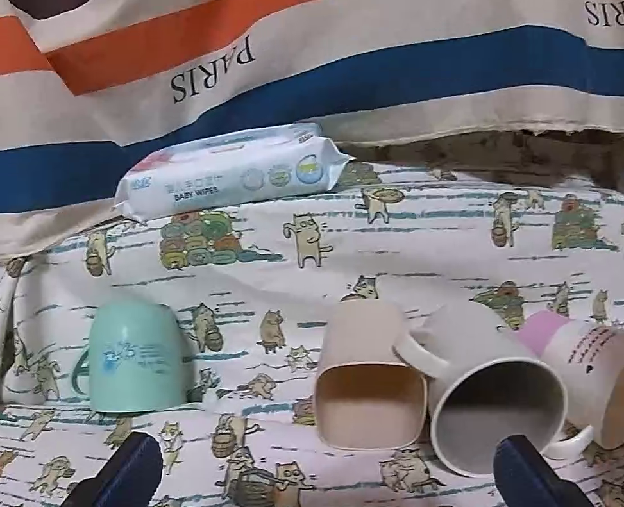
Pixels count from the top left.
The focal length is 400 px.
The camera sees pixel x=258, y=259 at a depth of 35.8 cm.
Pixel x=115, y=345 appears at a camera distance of 28.6 cm.
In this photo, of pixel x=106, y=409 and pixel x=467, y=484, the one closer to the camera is pixel x=467, y=484.
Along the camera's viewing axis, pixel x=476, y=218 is 36.3 cm out.
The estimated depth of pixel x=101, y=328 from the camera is 29.5 cm.
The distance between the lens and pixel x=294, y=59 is 38.9 cm.
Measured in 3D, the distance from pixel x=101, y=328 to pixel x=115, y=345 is 2.4 cm.
